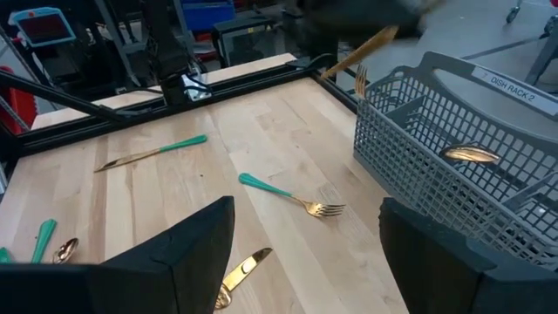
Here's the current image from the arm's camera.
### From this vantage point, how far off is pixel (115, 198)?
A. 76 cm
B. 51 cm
B

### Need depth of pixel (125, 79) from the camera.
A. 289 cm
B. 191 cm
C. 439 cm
A

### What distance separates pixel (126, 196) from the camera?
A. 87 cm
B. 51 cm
B

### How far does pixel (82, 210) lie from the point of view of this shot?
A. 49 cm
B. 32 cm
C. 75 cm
A

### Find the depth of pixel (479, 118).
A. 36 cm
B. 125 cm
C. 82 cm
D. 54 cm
A

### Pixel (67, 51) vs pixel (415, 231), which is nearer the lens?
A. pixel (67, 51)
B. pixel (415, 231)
B

